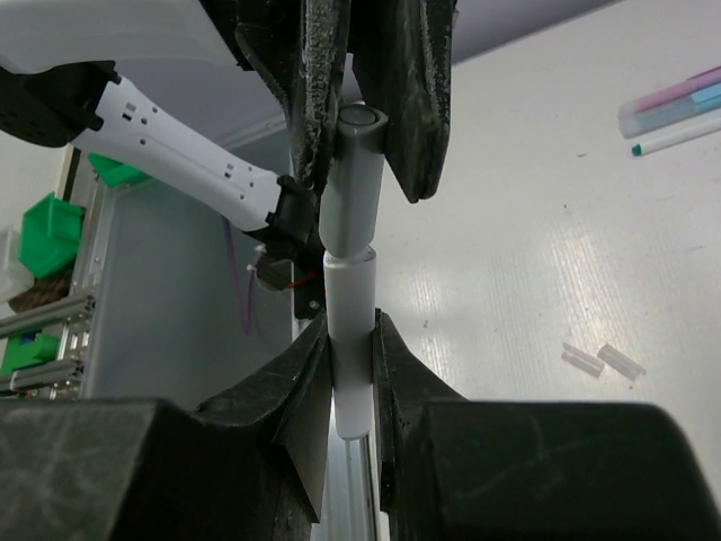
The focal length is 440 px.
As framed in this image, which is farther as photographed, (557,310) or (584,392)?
(557,310)

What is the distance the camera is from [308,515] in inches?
3.45

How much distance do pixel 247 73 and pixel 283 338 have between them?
43.1cm

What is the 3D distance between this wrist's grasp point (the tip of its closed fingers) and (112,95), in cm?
35.3

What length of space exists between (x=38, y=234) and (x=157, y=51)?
1.061 m

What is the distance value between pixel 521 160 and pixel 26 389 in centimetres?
89.7

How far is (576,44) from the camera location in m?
0.603

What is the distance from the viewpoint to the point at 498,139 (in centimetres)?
59.8

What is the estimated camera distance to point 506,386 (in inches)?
18.92

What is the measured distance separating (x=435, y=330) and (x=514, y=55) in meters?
0.418

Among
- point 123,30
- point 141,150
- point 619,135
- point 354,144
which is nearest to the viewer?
point 354,144

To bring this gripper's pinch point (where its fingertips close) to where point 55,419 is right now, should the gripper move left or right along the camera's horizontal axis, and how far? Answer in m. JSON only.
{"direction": "left", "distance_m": 0.019}

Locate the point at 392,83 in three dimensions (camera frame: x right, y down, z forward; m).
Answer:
(0.004, -0.033, 0.078)

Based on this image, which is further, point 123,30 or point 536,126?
point 536,126

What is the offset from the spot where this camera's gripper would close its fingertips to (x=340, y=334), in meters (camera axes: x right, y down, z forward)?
(-0.002, 0.000, -0.027)

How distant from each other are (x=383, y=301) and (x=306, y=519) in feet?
1.611

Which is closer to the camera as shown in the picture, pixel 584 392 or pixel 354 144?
pixel 354 144

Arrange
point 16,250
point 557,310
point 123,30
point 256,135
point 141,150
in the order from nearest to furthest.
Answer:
point 123,30
point 141,150
point 557,310
point 256,135
point 16,250

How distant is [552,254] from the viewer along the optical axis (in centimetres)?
51.3

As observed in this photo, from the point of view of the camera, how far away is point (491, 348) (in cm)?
50.1

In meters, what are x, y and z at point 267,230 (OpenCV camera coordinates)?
(-0.116, -0.043, 0.508)

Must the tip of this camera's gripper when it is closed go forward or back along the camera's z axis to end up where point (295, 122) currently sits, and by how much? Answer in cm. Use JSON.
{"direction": "back", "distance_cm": 7.7}

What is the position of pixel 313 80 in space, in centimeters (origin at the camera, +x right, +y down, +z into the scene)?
(-0.8, -2.9, 6.7)

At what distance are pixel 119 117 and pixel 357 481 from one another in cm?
44.3

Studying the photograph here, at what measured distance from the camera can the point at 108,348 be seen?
74.4 centimetres

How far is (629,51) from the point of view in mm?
567

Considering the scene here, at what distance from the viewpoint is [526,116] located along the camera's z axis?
1.944ft
